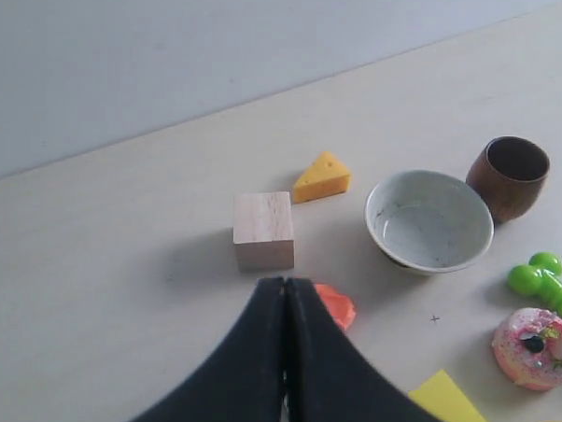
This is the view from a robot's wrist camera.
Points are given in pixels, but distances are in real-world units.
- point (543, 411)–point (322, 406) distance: 45 cm
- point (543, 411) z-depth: 42 cm
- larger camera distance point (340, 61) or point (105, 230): point (340, 61)
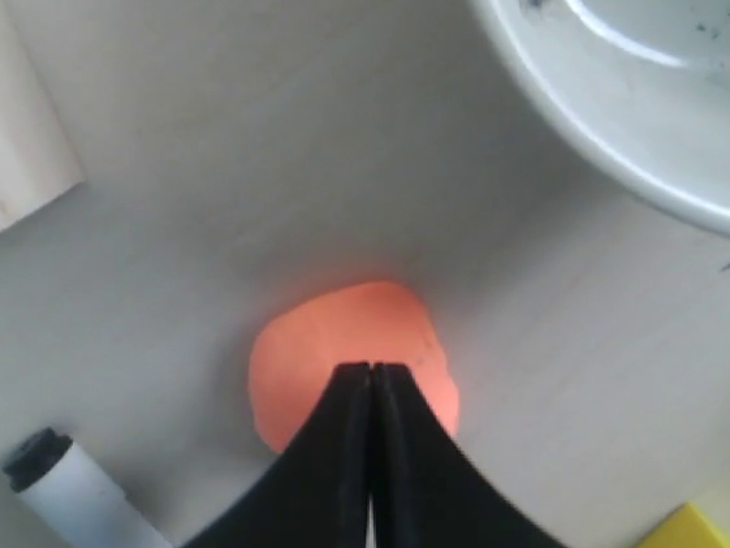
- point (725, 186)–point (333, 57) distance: 8 cm
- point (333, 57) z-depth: 13 cm
